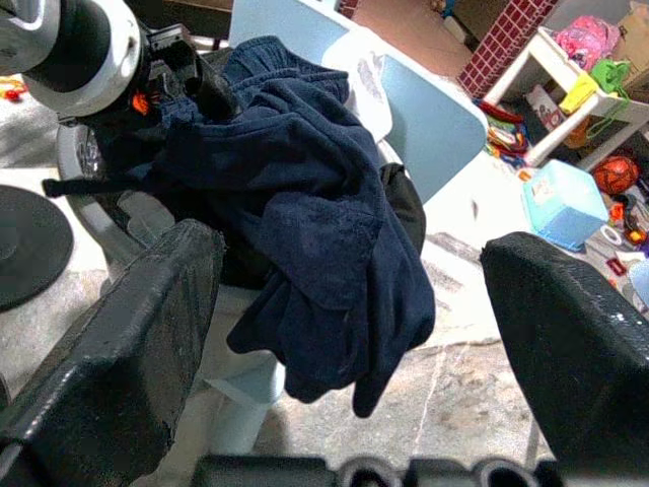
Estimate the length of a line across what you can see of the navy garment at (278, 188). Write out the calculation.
Real span ≈ 30.3 cm
Edge pixels: (227, 65), (371, 411)
Span in pixels = √((371 − 227)² + (411 − 65)²) = 375 px
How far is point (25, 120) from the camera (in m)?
1.03
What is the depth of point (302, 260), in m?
0.25
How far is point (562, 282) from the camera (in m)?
0.07
